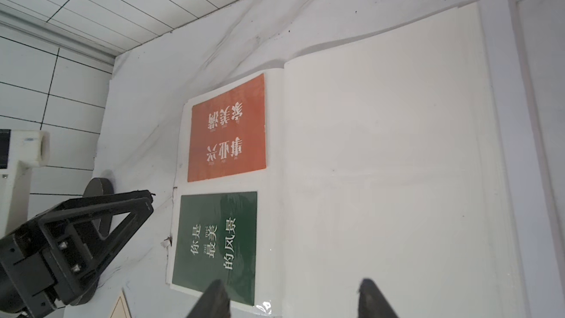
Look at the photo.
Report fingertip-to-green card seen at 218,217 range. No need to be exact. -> About 27 cm.
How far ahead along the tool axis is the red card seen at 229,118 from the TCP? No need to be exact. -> About 27 cm along the axis.
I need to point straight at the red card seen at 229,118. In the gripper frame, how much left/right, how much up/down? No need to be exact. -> Move the gripper 8 cm left and 6 cm down.
